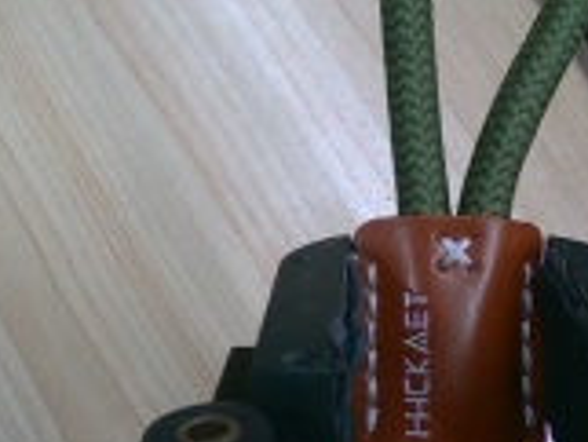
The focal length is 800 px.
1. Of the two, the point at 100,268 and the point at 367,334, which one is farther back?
the point at 100,268
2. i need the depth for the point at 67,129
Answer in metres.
approximately 0.236 meters
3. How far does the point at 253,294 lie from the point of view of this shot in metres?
approximately 0.224 meters
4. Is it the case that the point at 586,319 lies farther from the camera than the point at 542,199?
nope
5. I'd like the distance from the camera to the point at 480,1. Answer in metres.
approximately 0.247 meters
